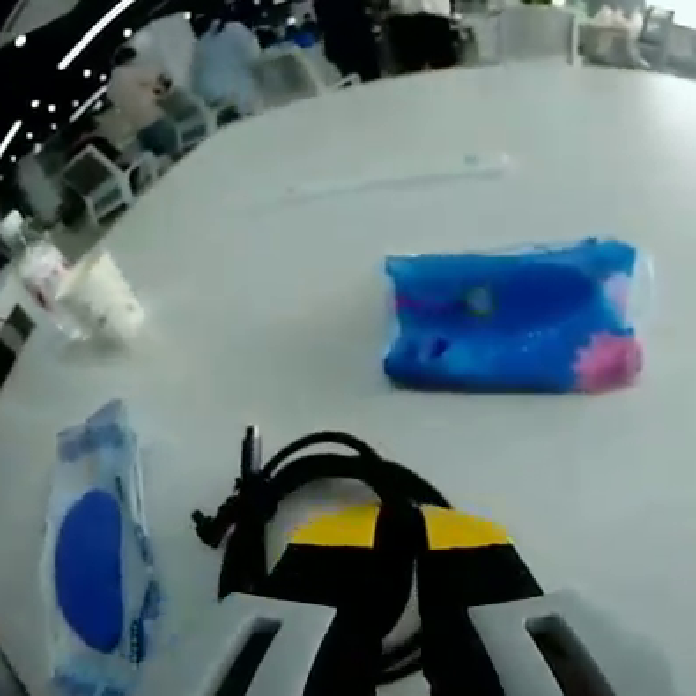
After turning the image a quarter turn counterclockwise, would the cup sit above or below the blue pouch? Below
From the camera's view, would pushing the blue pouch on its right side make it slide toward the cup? Yes
